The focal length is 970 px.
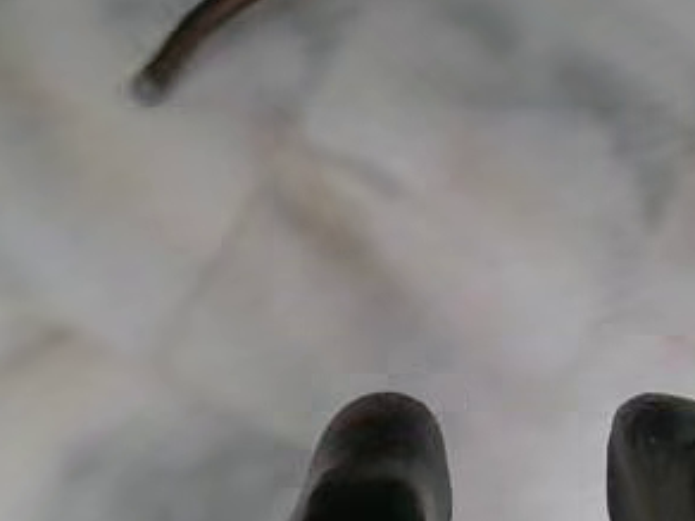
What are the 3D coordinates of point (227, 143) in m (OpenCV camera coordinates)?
(-0.097, -0.094, 0.817)

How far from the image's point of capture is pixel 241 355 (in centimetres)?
73.8

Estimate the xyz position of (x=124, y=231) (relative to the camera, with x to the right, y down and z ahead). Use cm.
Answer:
(-18.1, -2.2, 81.4)

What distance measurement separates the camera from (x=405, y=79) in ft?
2.625

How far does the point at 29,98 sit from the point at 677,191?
549 mm

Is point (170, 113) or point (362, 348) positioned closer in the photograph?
point (362, 348)

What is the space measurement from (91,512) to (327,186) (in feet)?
1.008

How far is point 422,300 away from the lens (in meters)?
0.713

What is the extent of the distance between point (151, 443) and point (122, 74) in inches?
12.84

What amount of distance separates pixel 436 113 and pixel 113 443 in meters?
0.360

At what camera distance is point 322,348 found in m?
0.720

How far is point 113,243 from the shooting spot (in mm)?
813

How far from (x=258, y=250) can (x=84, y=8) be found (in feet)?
0.947

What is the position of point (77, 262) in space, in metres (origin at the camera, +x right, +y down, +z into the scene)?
(-0.220, 0.004, 0.815)

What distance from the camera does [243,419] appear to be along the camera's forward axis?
2.352 ft

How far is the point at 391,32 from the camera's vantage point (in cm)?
82.3

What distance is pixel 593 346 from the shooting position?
67.3 cm

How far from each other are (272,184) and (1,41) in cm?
29.2

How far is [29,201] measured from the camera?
84.5cm
